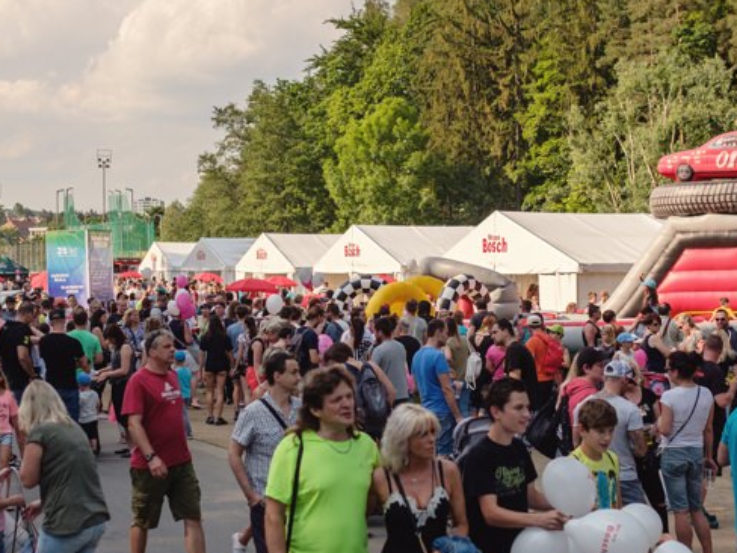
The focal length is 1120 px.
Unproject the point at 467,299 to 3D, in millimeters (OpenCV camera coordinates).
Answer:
(1758, 417, 19929)

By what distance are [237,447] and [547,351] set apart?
6366 millimetres

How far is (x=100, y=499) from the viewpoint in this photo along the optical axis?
235 inches

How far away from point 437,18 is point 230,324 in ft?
165

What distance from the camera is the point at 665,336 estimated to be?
1524cm

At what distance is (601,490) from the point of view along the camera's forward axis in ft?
18.9

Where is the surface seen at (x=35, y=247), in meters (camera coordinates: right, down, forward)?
(-22.39, -1.97, 75.57)

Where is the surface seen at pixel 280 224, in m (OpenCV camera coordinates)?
(-5.84, -3.44, 74.31)

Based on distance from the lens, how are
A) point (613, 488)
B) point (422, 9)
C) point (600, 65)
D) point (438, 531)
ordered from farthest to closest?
1. point (422, 9)
2. point (600, 65)
3. point (613, 488)
4. point (438, 531)

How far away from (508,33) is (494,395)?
5799 cm

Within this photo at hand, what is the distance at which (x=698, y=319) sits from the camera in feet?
67.3

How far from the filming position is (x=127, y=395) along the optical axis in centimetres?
750

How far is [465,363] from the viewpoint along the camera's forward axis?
14.5 metres

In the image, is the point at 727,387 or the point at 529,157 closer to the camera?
the point at 727,387

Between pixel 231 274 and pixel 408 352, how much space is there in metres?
36.4

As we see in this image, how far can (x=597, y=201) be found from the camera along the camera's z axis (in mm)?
52947

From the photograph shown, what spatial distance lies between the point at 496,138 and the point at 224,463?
4952 centimetres

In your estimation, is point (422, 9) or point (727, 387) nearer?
point (727, 387)

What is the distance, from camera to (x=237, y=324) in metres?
17.6

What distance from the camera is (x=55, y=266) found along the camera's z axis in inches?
980

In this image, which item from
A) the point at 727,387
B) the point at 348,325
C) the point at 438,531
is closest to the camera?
the point at 438,531

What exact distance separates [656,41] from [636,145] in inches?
240

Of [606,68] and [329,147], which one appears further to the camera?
[329,147]
